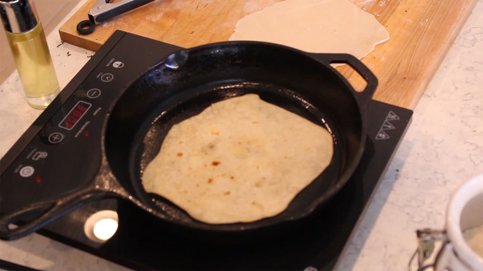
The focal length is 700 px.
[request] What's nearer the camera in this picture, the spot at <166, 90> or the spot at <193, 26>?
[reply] The spot at <166, 90>
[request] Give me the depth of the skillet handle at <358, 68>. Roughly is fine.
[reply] Approximately 82 cm
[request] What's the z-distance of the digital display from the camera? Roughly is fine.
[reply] Approximately 89 cm
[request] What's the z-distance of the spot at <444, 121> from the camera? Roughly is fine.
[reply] Approximately 91 cm
